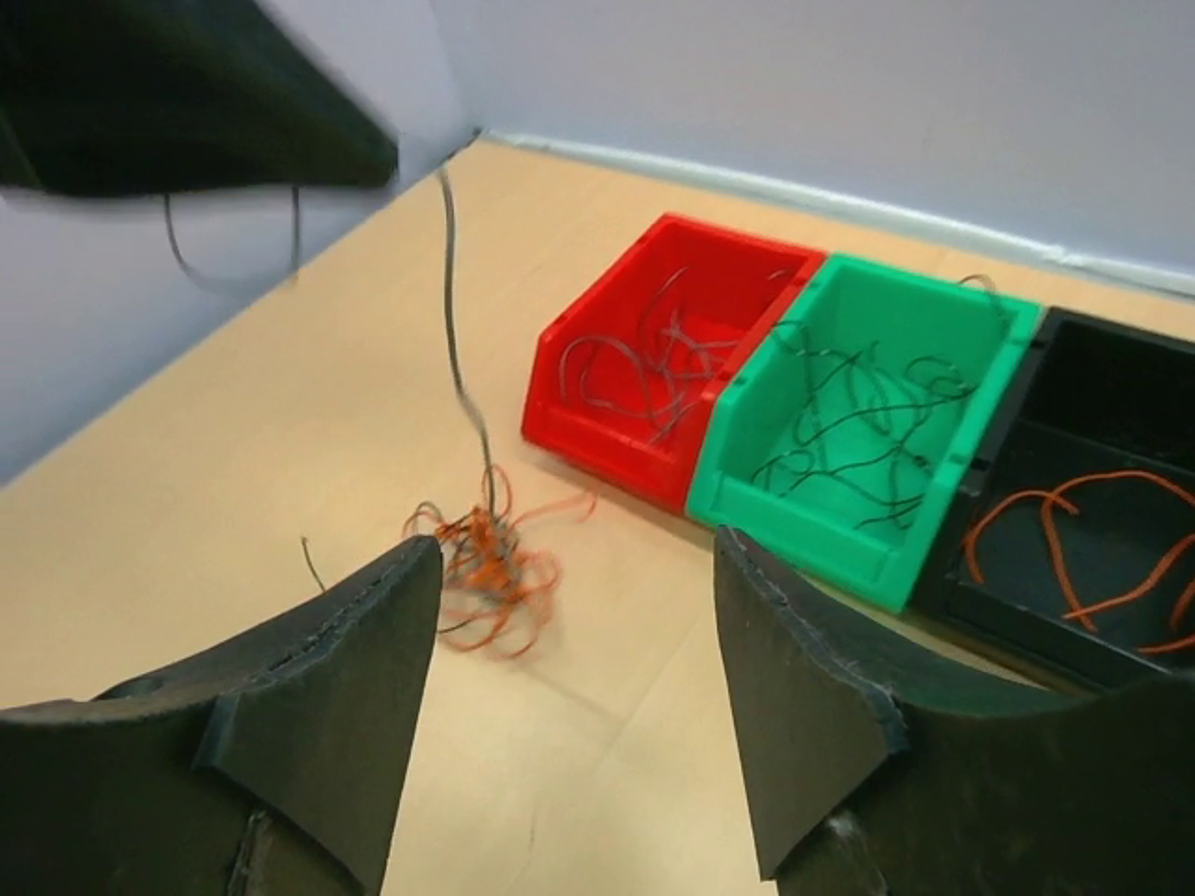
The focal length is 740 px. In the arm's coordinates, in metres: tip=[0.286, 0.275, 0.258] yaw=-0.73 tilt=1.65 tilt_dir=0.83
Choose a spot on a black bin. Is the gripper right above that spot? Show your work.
Black bin: pixel (1096, 402)
Going straight down, the gripper lands at: (686, 876)
Gap right in the picture ≈ 0.246 m
Gap up in the picture ≈ 0.208 m
Picture right, in the arm's axes = (cos(yaw), sin(yaw)) = (cos(-0.73), sin(-0.73)) = (0.745, -0.667)
Picture up, in the arm's axes = (-sin(yaw), cos(yaw)) = (0.667, 0.745)
Move = gap right * picture right + gap up * picture up = 0.246 * (0.745, -0.667) + 0.208 * (0.667, 0.745) = (0.322, -0.009) m
Target = tip + move = (0.286, 0.275) + (0.322, -0.009) = (0.608, 0.266) m
Distance to move = sqrt(0.322^2 + (-0.009)^2) = 0.322 m
Lined up (within 0.02 m)? 0.322 >= 0.02, so no
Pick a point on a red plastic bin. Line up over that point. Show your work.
Red plastic bin: pixel (632, 368)
Going straight down, the gripper lands at: (686, 876)
Gap right in the picture ≈ -0.009 m
Gap up in the picture ≈ 0.305 m
Picture right, in the arm's axes = (cos(yaw), sin(yaw)) = (cos(-0.73), sin(-0.73)) = (0.745, -0.667)
Picture up, in the arm's axes = (-sin(yaw), cos(yaw)) = (0.667, 0.745)
Move = gap right * picture right + gap up * picture up = -0.009 * (0.745, -0.667) + 0.305 * (0.667, 0.745) = (0.197, 0.233) m
Target = tip + move = (0.286, 0.275) + (0.197, 0.233) = (0.483, 0.508) m
Distance to move = sqrt(0.197^2 + 0.233^2) = 0.305 m
Lined up before moving (within 0.02 m)? 0.305 >= 0.02, so no
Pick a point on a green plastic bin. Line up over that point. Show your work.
Green plastic bin: pixel (844, 434)
Going straight down, the gripper lands at: (686, 876)
Gap right in the picture ≈ 0.117 m
Gap up in the picture ≈ 0.229 m
Picture right, in the arm's axes = (cos(yaw), sin(yaw)) = (cos(-0.73), sin(-0.73)) = (0.745, -0.667)
Picture up, in the arm's axes = (-sin(yaw), cos(yaw)) = (0.667, 0.745)
Move = gap right * picture right + gap up * picture up = 0.117 * (0.745, -0.667) + 0.229 * (0.667, 0.745) = (0.240, 0.093) m
Target = tip + move = (0.286, 0.275) + (0.240, 0.093) = (0.526, 0.368) m
Distance to move = sqrt(0.240^2 + 0.093^2) = 0.257 m
Lined up before moving (within 0.02 m)? 0.257 >= 0.02, so no
